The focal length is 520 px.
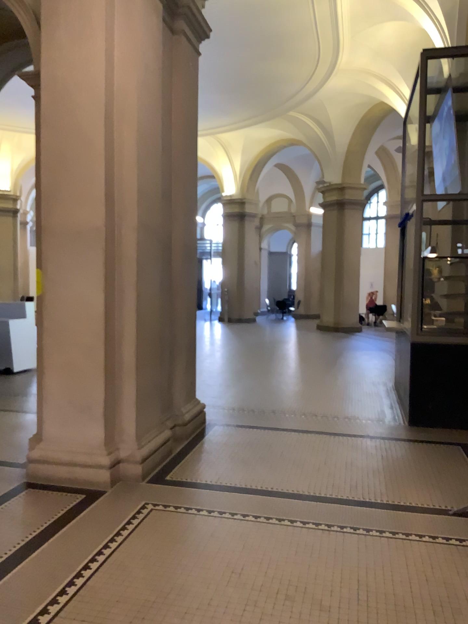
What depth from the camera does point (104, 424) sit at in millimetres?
4145

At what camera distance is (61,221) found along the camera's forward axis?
4043 mm

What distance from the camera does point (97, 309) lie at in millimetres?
3990

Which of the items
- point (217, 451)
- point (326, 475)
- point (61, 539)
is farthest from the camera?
point (217, 451)

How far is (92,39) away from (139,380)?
107 inches

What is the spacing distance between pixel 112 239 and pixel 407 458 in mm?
3158

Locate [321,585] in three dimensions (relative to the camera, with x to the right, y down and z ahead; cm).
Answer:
(46, 145, 271)

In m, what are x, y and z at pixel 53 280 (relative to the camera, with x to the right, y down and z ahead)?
(-1.40, -0.19, 4.09)

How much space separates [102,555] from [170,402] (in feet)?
6.76

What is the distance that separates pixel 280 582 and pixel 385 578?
565 millimetres

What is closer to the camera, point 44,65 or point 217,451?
point 44,65

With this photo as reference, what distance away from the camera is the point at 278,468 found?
4.35 metres

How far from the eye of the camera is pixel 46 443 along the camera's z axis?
4109mm

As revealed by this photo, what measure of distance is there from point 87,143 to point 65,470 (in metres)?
2.50

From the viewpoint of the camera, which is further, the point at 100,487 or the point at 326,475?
the point at 326,475

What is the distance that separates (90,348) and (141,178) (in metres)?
1.41

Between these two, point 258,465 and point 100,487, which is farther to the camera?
point 258,465

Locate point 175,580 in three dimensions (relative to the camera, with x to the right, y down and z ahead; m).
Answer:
(-0.30, 1.43, 2.73)

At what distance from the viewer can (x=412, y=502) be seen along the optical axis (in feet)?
12.4

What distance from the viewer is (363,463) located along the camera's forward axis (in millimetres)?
4488

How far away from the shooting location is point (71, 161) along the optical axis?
398 cm

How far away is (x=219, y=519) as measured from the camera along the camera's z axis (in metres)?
3.44

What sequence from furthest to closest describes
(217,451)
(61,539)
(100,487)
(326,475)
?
(217,451), (326,475), (100,487), (61,539)
